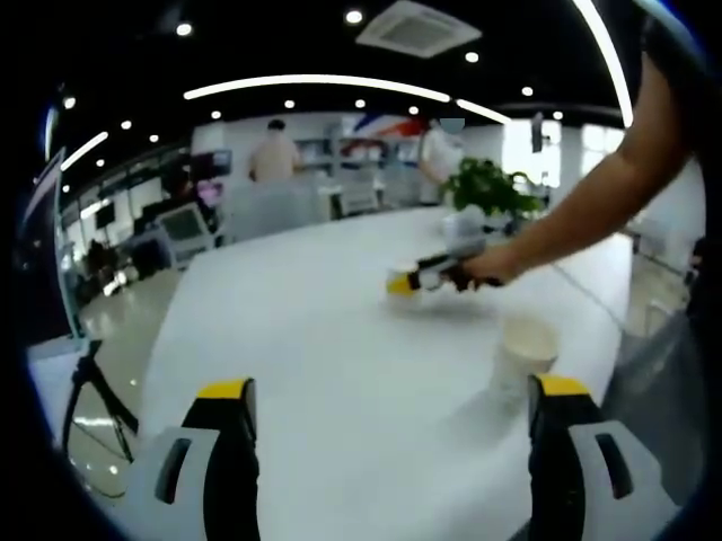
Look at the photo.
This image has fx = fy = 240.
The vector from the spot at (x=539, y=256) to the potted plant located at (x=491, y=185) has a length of four hundred sixty-two millimetres.
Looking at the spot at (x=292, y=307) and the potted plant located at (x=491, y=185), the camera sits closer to the spot at (x=292, y=307).
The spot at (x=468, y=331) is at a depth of three hundred seventy-eight millimetres.
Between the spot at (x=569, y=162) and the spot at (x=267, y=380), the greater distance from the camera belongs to the spot at (x=569, y=162).
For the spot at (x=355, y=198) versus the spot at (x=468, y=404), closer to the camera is the spot at (x=468, y=404).
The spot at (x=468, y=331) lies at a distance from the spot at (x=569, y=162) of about five thousand seven hundred forty millimetres.
